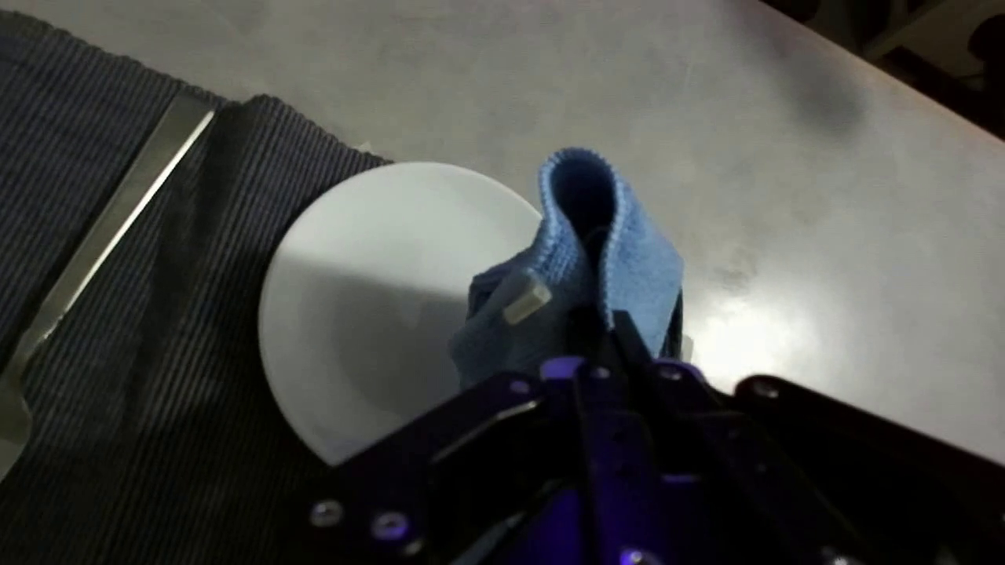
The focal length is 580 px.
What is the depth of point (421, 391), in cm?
24.3
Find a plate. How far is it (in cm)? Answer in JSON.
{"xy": [417, 224], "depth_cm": 25.6}
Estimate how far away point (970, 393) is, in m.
0.35
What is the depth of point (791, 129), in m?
0.35
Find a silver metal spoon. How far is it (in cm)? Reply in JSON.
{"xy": [186, 118], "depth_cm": 24.2}
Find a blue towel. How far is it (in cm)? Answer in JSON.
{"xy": [598, 260], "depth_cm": 16.3}
